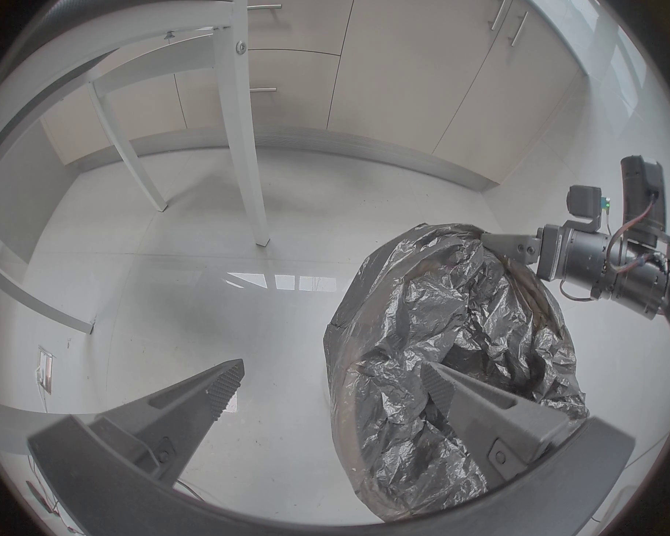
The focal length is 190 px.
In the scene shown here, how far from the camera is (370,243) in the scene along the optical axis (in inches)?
18.74

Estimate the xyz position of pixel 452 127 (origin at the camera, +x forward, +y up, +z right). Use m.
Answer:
(0.475, 0.462, 0.387)

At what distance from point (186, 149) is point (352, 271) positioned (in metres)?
0.76

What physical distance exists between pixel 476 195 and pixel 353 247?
0.77 meters

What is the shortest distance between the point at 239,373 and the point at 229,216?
0.45m

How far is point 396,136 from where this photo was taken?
529 millimetres

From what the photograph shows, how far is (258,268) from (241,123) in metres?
0.28

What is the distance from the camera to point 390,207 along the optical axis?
55.6cm

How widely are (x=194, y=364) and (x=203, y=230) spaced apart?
0.30m

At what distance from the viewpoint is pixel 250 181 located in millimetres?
253

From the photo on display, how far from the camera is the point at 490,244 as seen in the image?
0.16 meters

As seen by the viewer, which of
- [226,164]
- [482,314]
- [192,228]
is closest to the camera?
[482,314]

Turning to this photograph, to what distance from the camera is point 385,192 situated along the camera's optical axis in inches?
23.18

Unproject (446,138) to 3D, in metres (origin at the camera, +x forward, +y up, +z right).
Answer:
(0.516, 0.441, 0.381)

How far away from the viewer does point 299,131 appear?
1.773 ft

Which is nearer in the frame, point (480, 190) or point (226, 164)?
point (226, 164)

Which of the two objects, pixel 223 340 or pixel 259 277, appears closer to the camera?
pixel 223 340

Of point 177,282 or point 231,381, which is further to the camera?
point 177,282

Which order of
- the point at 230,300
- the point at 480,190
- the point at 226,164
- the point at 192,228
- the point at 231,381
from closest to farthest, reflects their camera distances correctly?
1. the point at 231,381
2. the point at 230,300
3. the point at 192,228
4. the point at 226,164
5. the point at 480,190

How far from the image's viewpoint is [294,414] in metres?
0.27

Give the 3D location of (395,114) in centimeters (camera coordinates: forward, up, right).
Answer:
(46.1, 46.1, 18.4)

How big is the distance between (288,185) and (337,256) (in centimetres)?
26.8

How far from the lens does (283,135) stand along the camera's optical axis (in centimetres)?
55.2
